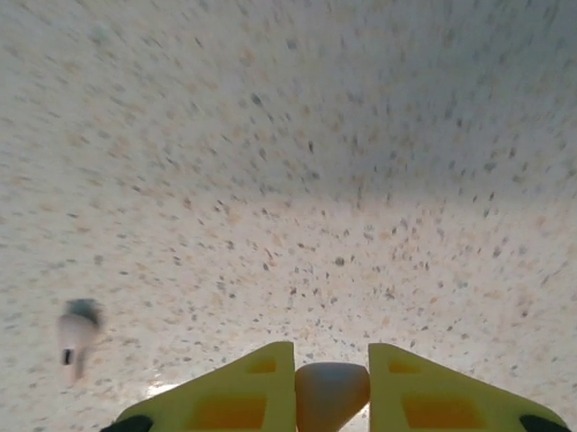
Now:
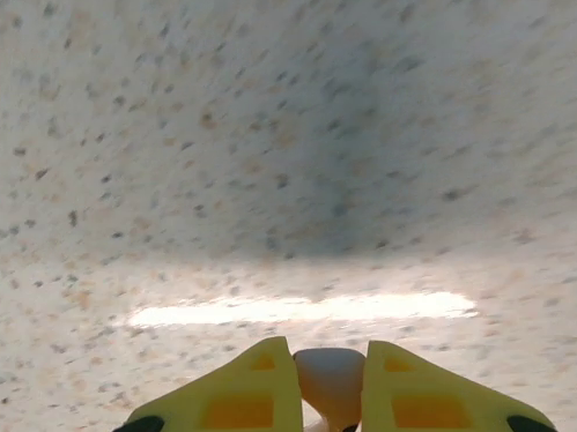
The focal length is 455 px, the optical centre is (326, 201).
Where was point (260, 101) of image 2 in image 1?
[220, 194]
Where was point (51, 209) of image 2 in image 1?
[85, 253]
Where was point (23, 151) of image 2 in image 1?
[75, 216]
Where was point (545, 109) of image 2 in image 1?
[400, 208]
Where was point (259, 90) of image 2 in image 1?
[220, 187]
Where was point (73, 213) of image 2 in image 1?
[98, 256]
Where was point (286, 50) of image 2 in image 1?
[237, 164]
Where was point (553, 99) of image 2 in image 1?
[405, 203]
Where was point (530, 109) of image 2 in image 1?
[390, 208]
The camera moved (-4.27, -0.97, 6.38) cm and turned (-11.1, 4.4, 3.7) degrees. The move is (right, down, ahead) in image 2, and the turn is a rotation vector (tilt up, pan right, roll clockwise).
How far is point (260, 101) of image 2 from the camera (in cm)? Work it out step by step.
Same point in image 1: (220, 194)
Lens distortion: small
Without the rotation = (220, 194) rotated by (11.1, -4.4, -3.7) degrees = (177, 112)
Shift in x = 177 - 260 = -83 px
Pixels from centre = 177 - 326 = -149 px
Depth = (focal length · move right - pixels from centre · move ahead) / shift = (455 · (-4.27) - (-149) · 6.38) / (-83) = (-1942.85 - (-950.62)) / (-83) = -992.23 / (-83) = 12.0 cm
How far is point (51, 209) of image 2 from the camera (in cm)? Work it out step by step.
Same point in image 1: (85, 253)
Lens distortion: small
Without the rotation = (85, 253) rotated by (11.1, -4.4, -3.7) degrees = (41, 182)
Shift in y = 182 - 209 = -27 px
Pixels from centre = 182 - 201 = -19 px
Depth = (focal length · move down - pixels from centre · move ahead) / shift = (455 · (-0.97) - (-19) · 6.38) / (-27) = (-441.35 - (-121.22)) / (-27) = -320.13 / (-27) = 11.9 cm
